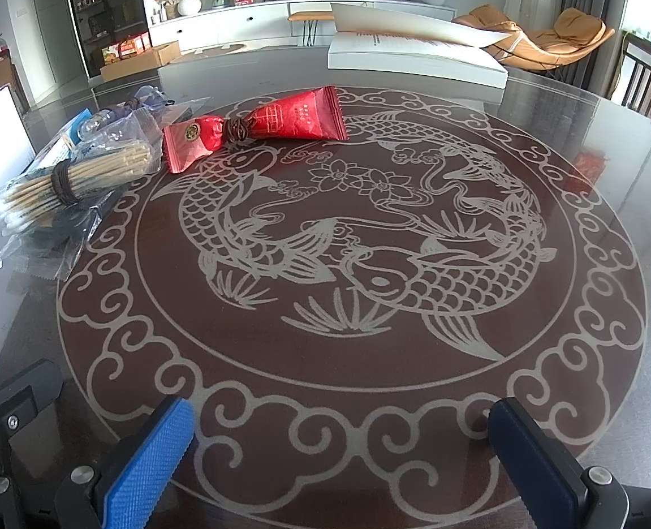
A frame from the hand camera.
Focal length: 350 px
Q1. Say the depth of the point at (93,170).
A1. 0.167m

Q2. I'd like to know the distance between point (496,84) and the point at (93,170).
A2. 0.397m

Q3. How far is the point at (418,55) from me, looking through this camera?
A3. 0.328m

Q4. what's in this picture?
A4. a shiny dark table with a round fish design, with a red packet, a plastic bag of thin sticks and a white box on it, and gripper fingers in the near corners.

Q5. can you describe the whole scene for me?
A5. a gripper is reaching over a glossy table with a brown circular panel showing two fish, flowers and a swirly border. a red wrapper and clear plastic bags with a bundle of sticks sit toward the left, and a white box is at the far side. behind the table there are white cabinets, a cardboard box and a tan lounge chair.

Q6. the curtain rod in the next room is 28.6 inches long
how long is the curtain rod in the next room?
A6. 28.6 inches

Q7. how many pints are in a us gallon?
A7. 8 pints

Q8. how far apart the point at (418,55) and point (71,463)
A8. 0.437m

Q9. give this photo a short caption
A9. a red wrapper and a bag of thin sticks rest on a glossy table decorated with two fish.

